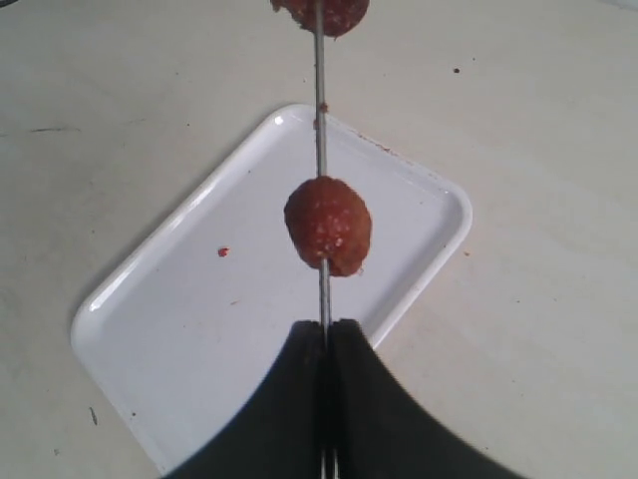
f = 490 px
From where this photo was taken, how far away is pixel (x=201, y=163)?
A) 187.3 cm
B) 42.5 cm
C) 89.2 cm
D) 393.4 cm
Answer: B
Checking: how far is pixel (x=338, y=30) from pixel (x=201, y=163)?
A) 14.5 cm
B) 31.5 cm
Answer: B
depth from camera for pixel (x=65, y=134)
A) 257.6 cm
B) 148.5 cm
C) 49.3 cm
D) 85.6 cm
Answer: C
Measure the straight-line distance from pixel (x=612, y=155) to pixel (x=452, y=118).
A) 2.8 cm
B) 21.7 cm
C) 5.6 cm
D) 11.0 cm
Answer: D
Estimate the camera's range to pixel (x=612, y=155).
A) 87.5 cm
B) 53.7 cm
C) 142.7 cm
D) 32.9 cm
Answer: D
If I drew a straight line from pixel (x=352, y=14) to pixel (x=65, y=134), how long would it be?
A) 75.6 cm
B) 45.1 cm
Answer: B
